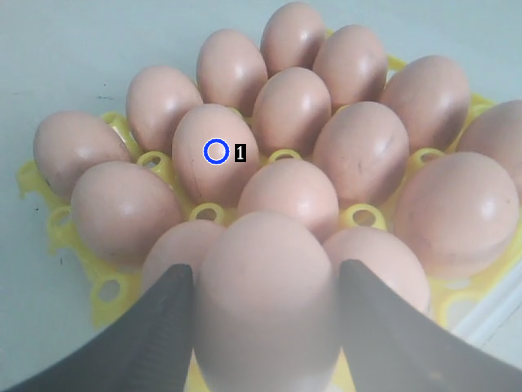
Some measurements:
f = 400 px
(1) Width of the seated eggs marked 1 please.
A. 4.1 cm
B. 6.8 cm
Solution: A
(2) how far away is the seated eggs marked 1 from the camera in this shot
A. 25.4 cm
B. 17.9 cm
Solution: B
